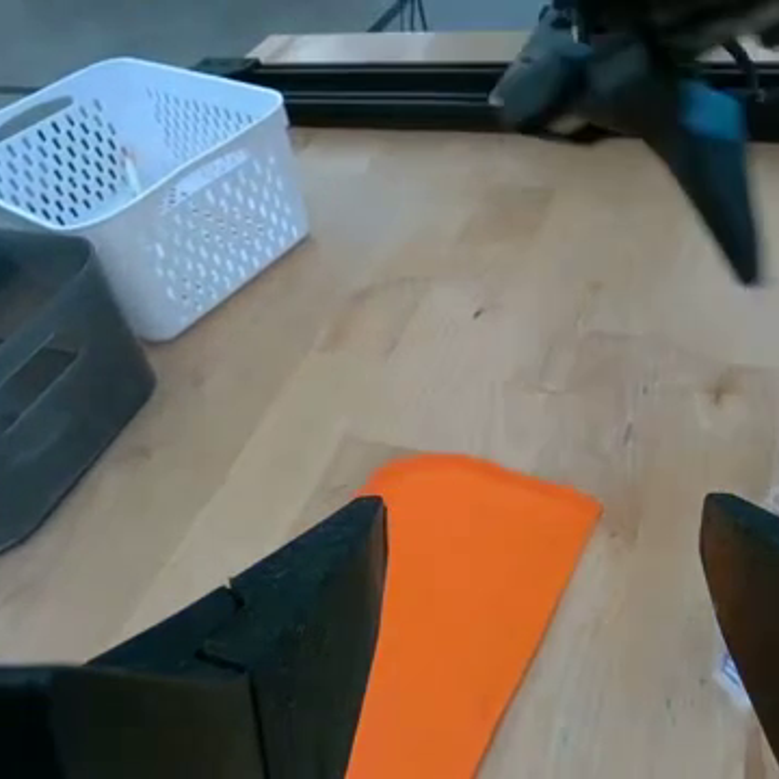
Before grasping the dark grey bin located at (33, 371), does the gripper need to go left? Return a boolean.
true
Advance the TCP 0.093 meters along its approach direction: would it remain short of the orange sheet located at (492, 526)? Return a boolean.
true
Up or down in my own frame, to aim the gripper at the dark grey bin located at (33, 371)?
down
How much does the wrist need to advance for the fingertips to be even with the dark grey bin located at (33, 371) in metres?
0.183 meters
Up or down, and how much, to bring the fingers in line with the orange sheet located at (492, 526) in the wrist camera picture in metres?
down by 0.091 meters
